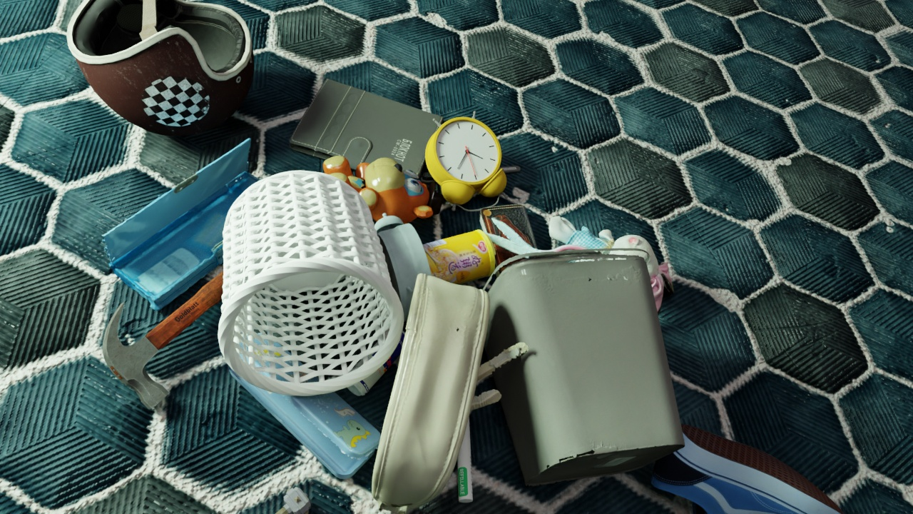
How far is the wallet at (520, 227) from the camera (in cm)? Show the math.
Opposite edges: (492, 206), (513, 256)
Physical size ≈ 7.9 cm
Size in the image = sqrt((513 - 492)^2 + (256 - 206)^2) = 54 px
Focal length ≈ 650 px
Distance = focal length * physical size / size in the image = 650 * 7.9 / 54 = 95.1 cm
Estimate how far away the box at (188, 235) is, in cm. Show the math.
Opposite edges: (115, 274), (255, 177)
Physical size ≈ 22.1 cm
Size in the image = sqrt((255 - 115)^2 + (274 - 177)^2) = 170 px
Distance = focal length * physical size / size in the image = 650 * 22.1 / 170 = 84.5 cm
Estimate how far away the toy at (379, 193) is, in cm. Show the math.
Opposite edges: (322, 164), (436, 211)
Physical size ≈ 17.5 cm
Size in the image = sqrt((436 - 322)^2 + (211 - 164)^2) = 123 px
Distance = focal length * physical size / size in the image = 650 * 17.5 / 123 = 92.5 cm
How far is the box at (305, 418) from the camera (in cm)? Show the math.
Opposite edges: (230, 370), (342, 479)
Physical size ≈ 18.1 cm
Size in the image = sqrt((342 - 230)^2 + (479 - 370)^2) = 156 px
Distance = focal length * physical size / size in the image = 650 * 18.1 / 156 = 75.4 cm
